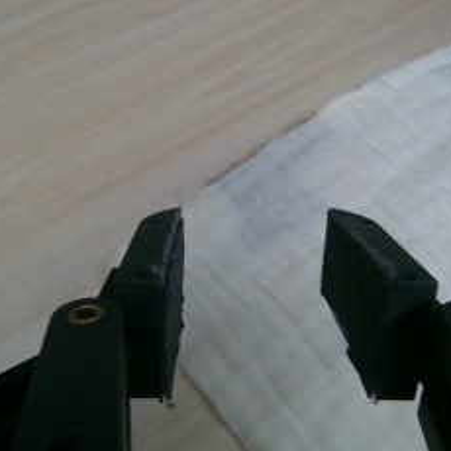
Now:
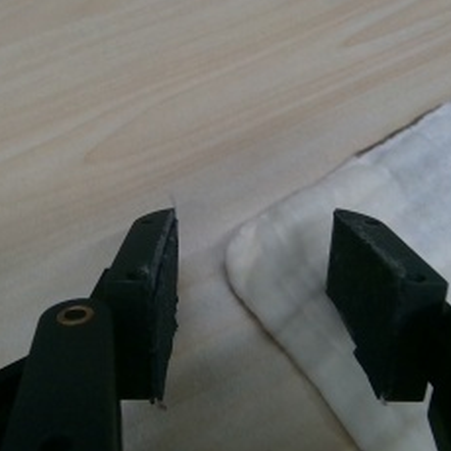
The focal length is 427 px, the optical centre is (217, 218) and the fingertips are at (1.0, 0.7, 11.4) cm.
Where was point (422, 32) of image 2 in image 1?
[260, 84]
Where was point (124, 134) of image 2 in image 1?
[31, 180]
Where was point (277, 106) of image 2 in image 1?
[150, 150]
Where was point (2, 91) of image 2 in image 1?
out of view
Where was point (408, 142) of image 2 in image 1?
[245, 171]
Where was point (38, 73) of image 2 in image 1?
out of view
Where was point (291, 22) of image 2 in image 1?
[162, 81]
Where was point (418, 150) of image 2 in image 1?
[251, 177]
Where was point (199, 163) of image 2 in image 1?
[90, 199]
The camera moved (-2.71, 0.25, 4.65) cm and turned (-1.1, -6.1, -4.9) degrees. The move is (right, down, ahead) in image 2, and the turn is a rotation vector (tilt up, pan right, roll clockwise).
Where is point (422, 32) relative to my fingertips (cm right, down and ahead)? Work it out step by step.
Same point in image 1: (260, 84)
Lens distortion: small
Corrected for the turn = (260, 84) rotated by (1.1, 6.1, 4.9) degrees = (319, 79)
Disparity in x = 319 - 422 = -103 px
Pixels from centre = 319 - 217 = 102 px
Depth = (focal length * move right - pixels from centre * move ahead) / disparity = (427 * (-2.71) - 102 * 4.65) / (-103) = (-1157.17 - 474.3) / (-103) = -1631.47 / (-103) = 15.8 cm
Right of the camera = (x - centre x) * depth / focal length = (422 - 217) * 15.8 / 427 = 7.6 cm
Down from the camera = (y - centre y) * depth / focal length = (32 - 218) * 15.8 / 427 = -6.9 cm
Offset = (right, down, depth) - fingertips = (7.6, -6.9, 15.8) - (1.0, 0.7, 11.4) = (6.6, -7.6, 4.4) cm
Would closing now pinch that exact spot? no
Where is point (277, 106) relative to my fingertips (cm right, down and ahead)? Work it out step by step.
Same point in image 1: (150, 150)
Lens distortion: small
Corrected for the turn = (150, 150) rotated by (1.1, 6.1, 4.9) degrees = (202, 139)
Disparity in x = 202 - 277 = -75 px
Pixels from centre = 202 - 217 = -15 px
Depth = (focal length * move right - pixels from centre * move ahead) / disparity = (427 * (-2.71) - (-15) * 4.65) / (-75) = (-1157.17 - (-69.75)) / (-75) = -1087.42 / (-75) = 14.5 cm
Right of the camera = (x - centre x) * depth / focal length = (277 - 217) * 14.5 / 427 = 2.0 cm
Down from the camera = (y - centre y) * depth / focal length = (106 - 218) * 14.5 / 427 = -3.8 cm
Offset = (right, down, depth) - fingertips = (2.0, -3.8, 14.5) - (1.0, 0.7, 11.4) = (1.0, -4.5, 3.1) cm
Would closing now pinch that exact spot? no
